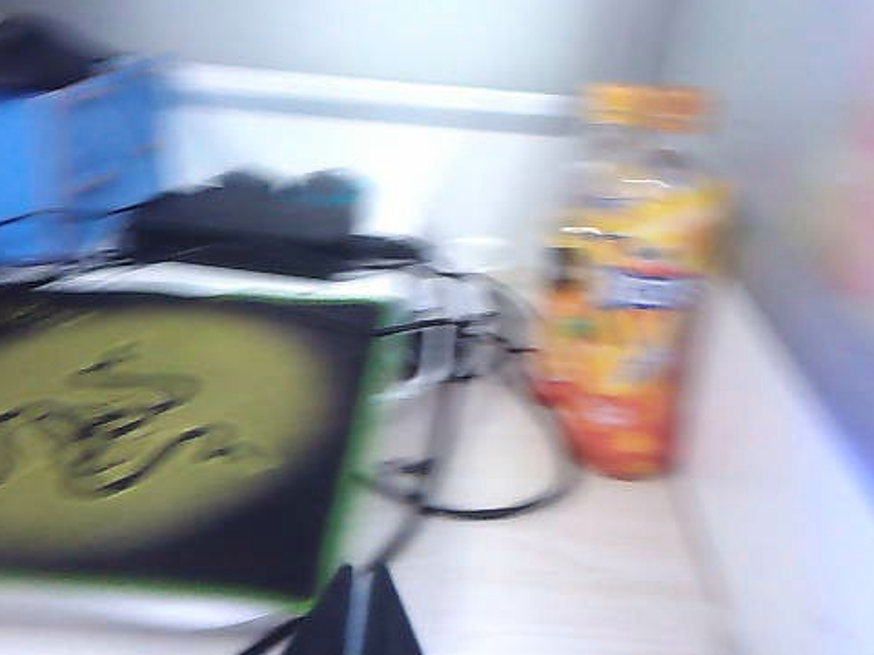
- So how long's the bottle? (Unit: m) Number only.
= 0.228
